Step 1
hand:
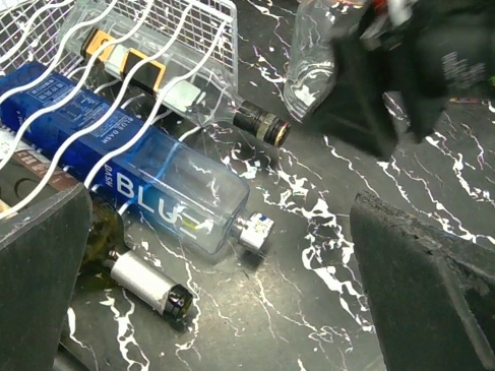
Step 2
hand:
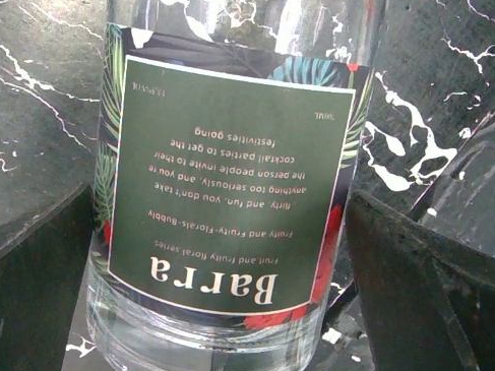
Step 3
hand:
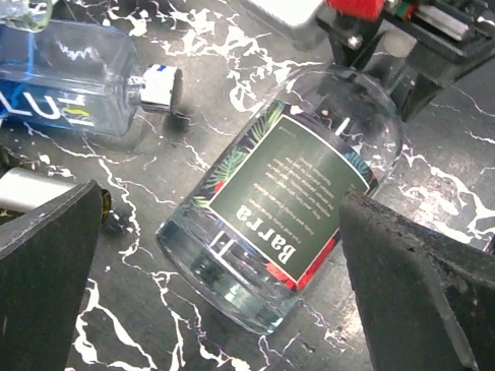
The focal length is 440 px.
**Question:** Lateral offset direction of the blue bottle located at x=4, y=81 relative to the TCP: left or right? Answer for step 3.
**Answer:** left

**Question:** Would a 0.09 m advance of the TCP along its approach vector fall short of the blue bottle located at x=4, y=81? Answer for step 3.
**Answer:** yes

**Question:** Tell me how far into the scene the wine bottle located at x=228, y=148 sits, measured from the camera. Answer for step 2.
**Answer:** 0.114 m

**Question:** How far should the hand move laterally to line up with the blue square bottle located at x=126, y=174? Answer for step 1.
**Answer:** 0.086 m left

